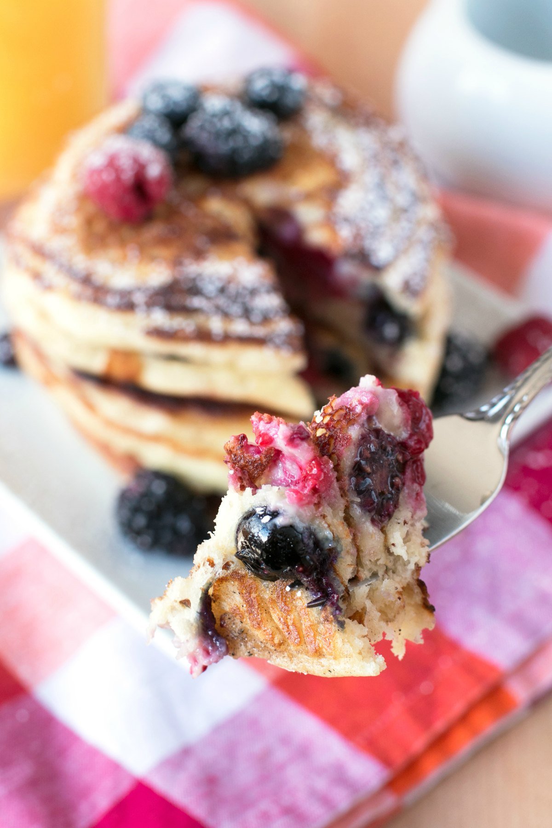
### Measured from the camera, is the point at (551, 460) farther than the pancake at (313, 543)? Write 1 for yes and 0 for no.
1

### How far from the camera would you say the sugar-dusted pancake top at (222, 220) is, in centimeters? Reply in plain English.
The estimated depth of the sugar-dusted pancake top at (222, 220) from the camera is 32 cm.

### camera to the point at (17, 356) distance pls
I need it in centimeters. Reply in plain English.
Looking through the camera, the point at (17, 356) is about 33 cm away.

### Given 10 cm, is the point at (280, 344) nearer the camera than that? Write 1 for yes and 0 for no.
0

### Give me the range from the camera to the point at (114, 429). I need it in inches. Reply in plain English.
The point at (114, 429) has a depth from the camera of 12 in.

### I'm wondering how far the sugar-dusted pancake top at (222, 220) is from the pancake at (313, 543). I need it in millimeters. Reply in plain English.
As the crow flies, the pancake at (313, 543) to the sugar-dusted pancake top at (222, 220) is 137 mm.

